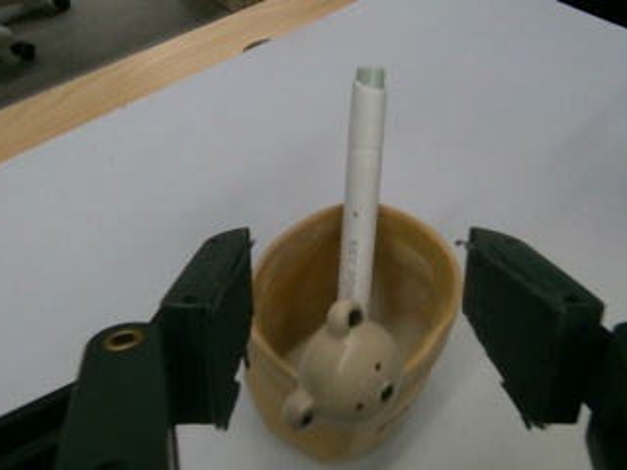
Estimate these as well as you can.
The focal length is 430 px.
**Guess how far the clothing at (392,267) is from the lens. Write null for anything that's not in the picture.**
null

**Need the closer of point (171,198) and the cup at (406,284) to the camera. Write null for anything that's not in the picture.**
The cup at (406,284).

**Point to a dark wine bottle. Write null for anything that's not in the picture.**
null

